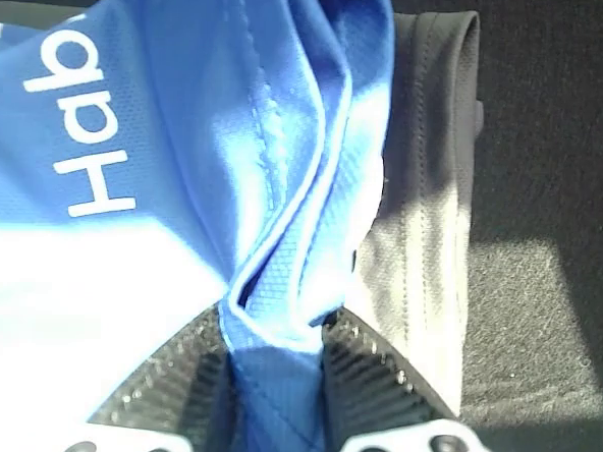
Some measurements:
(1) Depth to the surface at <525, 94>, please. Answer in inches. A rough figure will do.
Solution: 8 in from the camera.
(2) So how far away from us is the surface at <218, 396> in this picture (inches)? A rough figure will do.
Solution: It's 4 in away.
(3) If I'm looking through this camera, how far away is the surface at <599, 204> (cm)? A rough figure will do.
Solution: Roughly 22 cm.
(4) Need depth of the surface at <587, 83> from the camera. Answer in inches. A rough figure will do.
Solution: About 9 in from the camera.
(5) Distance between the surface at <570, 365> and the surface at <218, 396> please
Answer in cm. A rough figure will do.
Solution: Just about 19 cm.
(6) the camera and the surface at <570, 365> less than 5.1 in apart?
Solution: no
